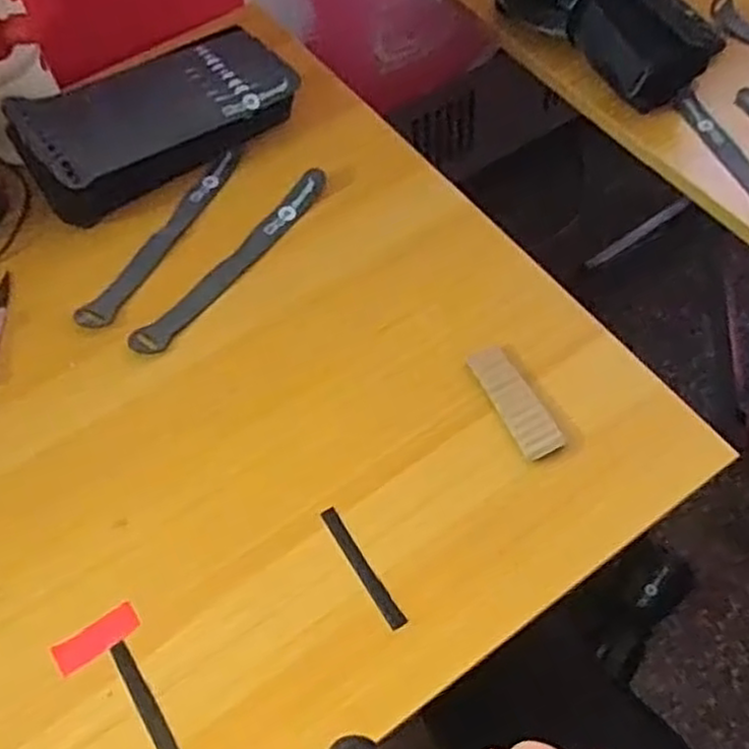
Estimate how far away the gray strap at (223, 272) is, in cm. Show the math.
Edges: (136, 353), (326, 177)
Real size ≈ 18.8 cm
Size in pixels = √((326 − 136)² + (353 − 177)²) = 259 px
Focal length ≈ 730 px
Depth = focal length × real size / size in pixels = 730 × 18.8 / 259 = 53.0 cm
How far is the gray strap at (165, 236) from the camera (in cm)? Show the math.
Edges: (242, 152), (81, 328)
Real size ≈ 17.9 cm
Size in pixels = √((242 − 81)² + (328 − 152)²) = 239 px
Depth = focal length × real size / size in pixels = 730 × 17.9 / 239 = 54.7 cm
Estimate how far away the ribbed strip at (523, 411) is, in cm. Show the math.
Edges: (483, 350), (549, 458)
Real size ≈ 8.2 cm
Size in pixels = √((549 − 483)² + (458 − 350)²) = 127 px
Depth = focal length × real size / size in pixels = 730 × 8.2 / 127 = 47.1 cm
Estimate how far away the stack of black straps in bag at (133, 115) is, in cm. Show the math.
Edges: (29, 174), (266, 46)
Real size ≈ 20.7 cm
Size in pixels = √((266 − 29)² + (174 − 46)²) = 269 px
Depth = focal length × real size / size in pixels = 730 × 20.7 / 269 = 56.2 cm
